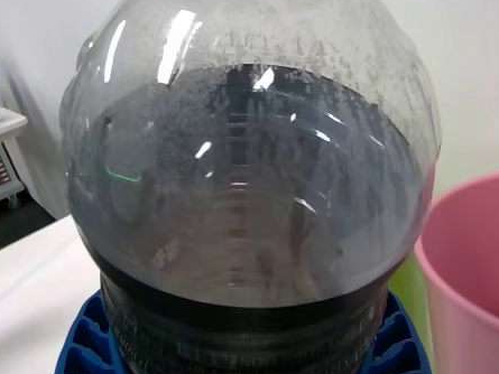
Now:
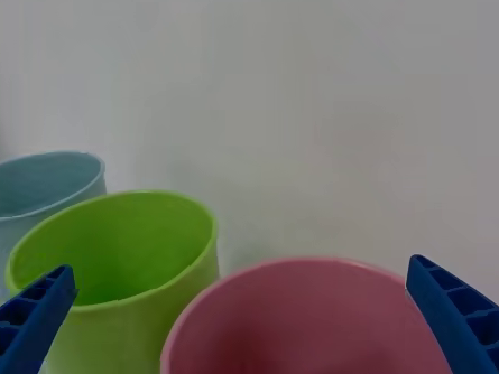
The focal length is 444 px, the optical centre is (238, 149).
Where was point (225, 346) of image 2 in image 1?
[452, 253]
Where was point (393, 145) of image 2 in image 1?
out of view
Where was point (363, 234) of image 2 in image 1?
out of view
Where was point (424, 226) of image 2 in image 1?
out of view
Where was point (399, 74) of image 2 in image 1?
out of view
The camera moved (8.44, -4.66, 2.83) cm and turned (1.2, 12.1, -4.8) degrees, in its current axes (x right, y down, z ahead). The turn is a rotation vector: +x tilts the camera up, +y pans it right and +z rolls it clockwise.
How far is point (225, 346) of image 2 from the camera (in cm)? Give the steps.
In image 1: (452, 253)
Lens distortion: small
Without the rotation = (452, 253) rotated by (-1.2, -12.1, 4.8) degrees = (338, 268)
Parallax in x = 338 − 225 = 113 px
Pixels from centre = 338 − 238 = 100 px
Depth = (focal length × move right − pixels from centre × move ahead) ÷ parallax = (444 × 8.44 − 100 × 2.83) ÷ 113 = (3747.36 − 283) ÷ 113 = 3464.36 ÷ 113 = 30.7 cm
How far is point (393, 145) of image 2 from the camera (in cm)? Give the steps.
In image 1: out of view, so can't triangulate
Depth by eye ≈ 38.0 cm
